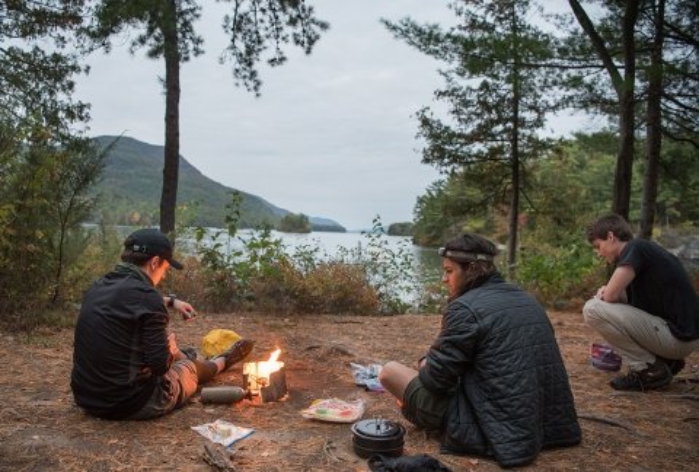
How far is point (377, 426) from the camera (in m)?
3.225
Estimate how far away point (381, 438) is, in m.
3.148
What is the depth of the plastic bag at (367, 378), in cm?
484.0
